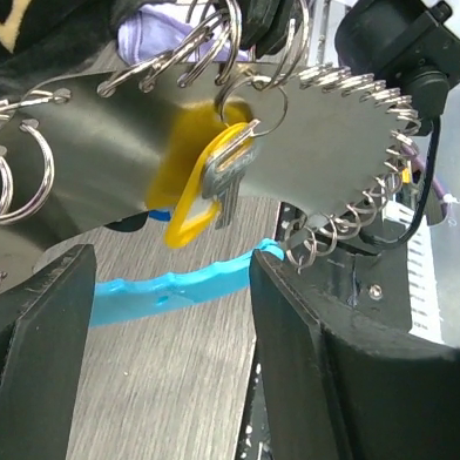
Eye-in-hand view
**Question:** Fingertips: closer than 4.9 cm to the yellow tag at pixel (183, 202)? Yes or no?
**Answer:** Yes.

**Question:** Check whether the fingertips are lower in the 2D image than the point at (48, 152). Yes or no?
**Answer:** Yes.

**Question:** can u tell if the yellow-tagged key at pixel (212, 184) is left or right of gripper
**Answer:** Right.

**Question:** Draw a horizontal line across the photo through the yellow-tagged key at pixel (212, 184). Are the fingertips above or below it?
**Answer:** Below.

